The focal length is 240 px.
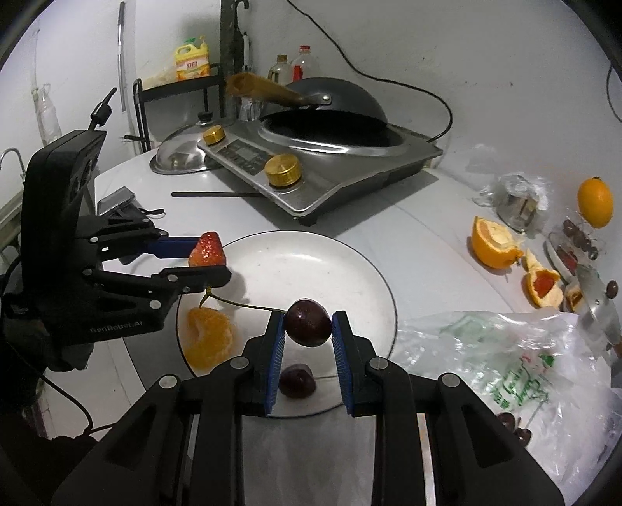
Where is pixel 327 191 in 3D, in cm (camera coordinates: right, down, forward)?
(2.1, -6.5, 24.2)

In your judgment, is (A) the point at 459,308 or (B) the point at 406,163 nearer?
(A) the point at 459,308

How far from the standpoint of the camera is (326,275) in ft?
0.801

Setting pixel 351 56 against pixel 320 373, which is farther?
pixel 351 56

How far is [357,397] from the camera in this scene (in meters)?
0.065

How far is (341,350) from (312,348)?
103mm

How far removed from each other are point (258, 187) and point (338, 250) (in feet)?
0.396

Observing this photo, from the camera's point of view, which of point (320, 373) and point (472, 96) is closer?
point (320, 373)

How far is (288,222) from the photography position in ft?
1.062

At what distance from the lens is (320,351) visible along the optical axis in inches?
7.29

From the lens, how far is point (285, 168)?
0.241 meters

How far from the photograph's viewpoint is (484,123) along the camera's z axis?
1.251 ft

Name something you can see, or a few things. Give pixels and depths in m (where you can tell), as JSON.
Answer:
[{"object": "whole orange", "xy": [594, 202]}, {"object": "white plate", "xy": [365, 268], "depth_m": 0.225}, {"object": "dark cherry", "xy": [306, 320], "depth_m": 0.114}]

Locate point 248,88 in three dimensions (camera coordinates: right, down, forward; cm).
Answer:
(-6.1, -17.0, 19.8)

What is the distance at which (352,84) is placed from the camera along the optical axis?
41.1cm

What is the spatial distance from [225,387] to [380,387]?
0.050 meters

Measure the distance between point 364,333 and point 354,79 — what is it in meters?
0.680

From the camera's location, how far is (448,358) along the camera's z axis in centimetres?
17.2
